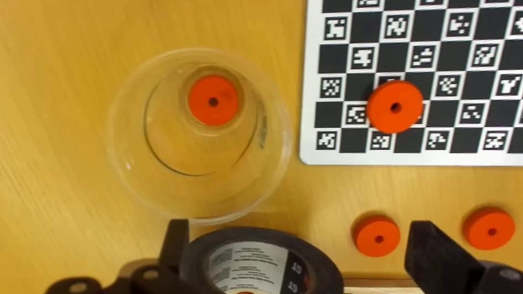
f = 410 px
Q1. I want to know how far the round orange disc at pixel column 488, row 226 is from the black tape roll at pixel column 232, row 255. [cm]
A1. approx. 21.0 centimeters

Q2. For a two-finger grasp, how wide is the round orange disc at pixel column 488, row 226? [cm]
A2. approx. 3.7 centimeters

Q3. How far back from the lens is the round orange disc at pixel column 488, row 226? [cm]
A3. approx. 33.2 centimeters

